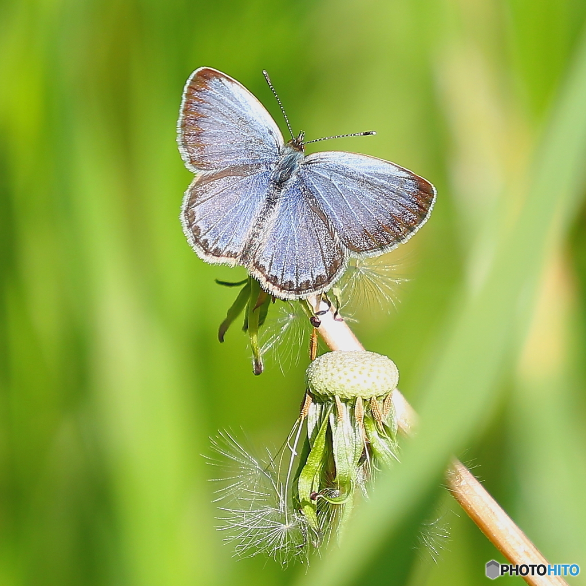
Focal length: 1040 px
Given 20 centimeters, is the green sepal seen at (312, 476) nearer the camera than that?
yes
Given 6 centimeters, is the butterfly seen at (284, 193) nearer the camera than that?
no
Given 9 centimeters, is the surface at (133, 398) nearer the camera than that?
no
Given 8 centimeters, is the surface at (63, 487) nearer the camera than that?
no
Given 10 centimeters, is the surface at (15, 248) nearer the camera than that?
no
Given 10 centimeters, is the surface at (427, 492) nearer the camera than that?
yes
